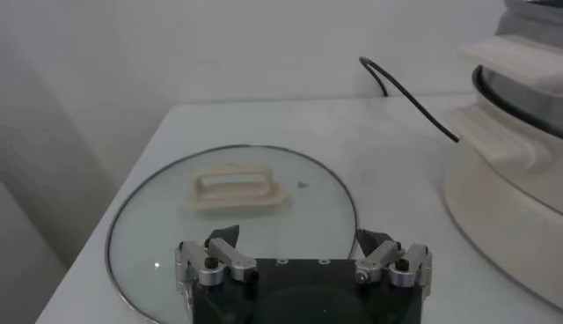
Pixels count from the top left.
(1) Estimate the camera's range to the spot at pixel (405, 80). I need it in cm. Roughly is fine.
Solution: 59
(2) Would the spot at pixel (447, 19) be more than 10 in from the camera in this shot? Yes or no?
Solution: yes
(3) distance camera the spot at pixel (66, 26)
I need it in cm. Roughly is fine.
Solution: 49
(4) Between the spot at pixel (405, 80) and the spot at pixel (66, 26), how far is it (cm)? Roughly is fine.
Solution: 63
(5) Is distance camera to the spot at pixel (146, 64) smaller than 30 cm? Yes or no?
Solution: no
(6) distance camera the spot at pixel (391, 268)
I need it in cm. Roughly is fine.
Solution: 15
